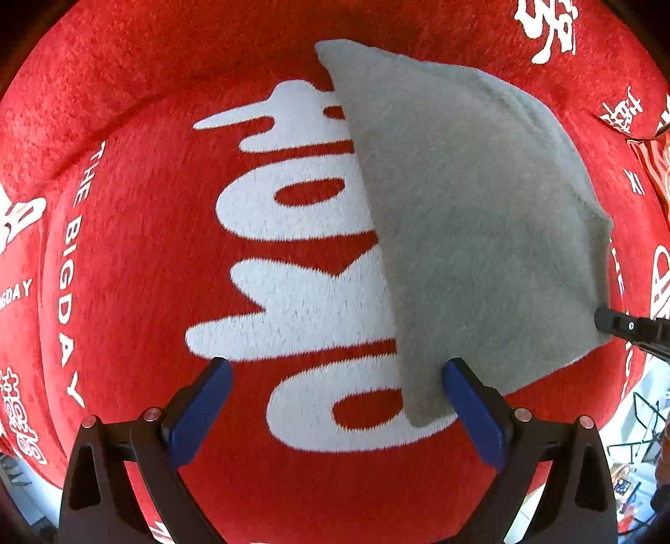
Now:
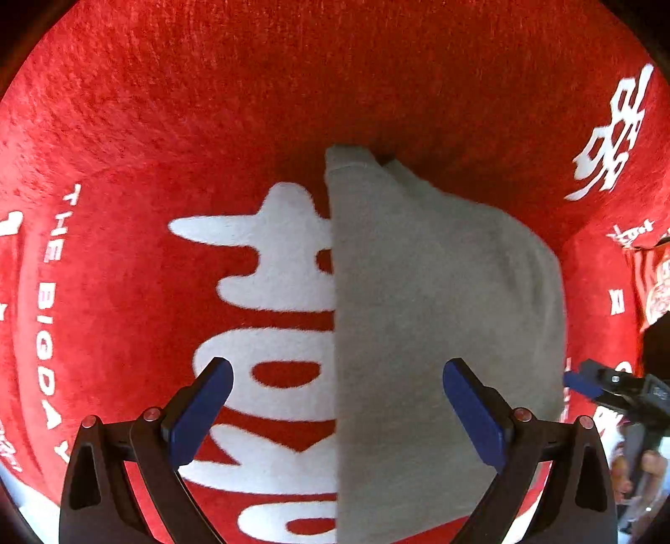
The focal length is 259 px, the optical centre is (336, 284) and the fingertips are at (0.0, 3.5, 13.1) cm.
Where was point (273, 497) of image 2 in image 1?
[310, 356]
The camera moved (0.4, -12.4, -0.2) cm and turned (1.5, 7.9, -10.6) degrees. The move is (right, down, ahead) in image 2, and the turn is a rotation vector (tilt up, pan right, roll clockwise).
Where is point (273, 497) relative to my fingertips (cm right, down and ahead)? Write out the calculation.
In image 1: (310, 356)
Lens distortion: too large to triangulate
Estimated depth ≈ 14.2 cm
Right of the camera ≈ -4.7 cm
Down from the camera ≈ 16.2 cm
From the fingertips = (right, down, depth) − fingertips = (-4.7, 16.2, 14.2) − (0.0, 3.5, 13.1) = (-4.7, 12.7, 1.1) cm
Between the fingers? no
